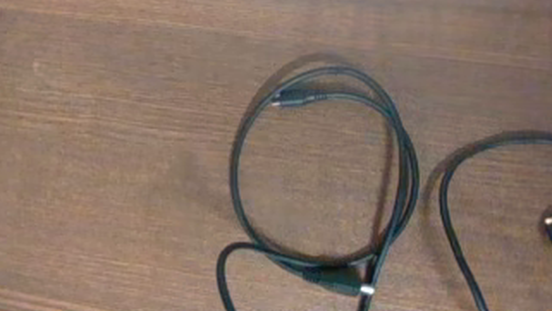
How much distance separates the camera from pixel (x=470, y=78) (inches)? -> Depth: 20 inches.
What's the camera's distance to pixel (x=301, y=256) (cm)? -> Approximately 45 centimeters.
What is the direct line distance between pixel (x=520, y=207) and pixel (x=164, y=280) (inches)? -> They're about 11 inches apart.
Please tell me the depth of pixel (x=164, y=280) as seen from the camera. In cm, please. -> Looks like 43 centimeters.
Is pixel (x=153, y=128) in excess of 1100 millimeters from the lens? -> no
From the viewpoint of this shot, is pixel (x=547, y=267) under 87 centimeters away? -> yes
